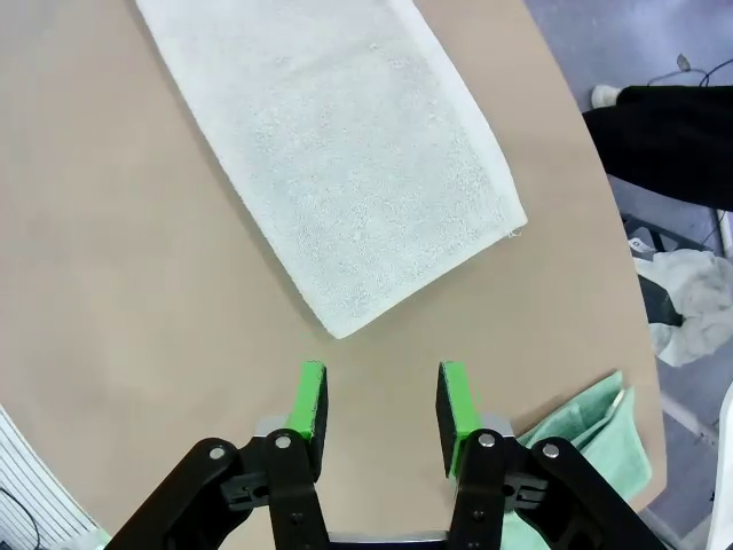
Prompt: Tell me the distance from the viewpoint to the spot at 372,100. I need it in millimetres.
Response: The spot at 372,100 sits about 269 millimetres away.

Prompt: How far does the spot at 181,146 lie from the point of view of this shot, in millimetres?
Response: 262 millimetres, roughly.

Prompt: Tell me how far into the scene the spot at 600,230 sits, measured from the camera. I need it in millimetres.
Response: It's roughly 311 millimetres from the lens.

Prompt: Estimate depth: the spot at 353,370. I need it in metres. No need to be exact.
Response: 0.31 metres from the camera.

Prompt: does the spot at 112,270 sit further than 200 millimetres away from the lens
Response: Yes

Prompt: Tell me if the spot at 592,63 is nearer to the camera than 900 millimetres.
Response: No

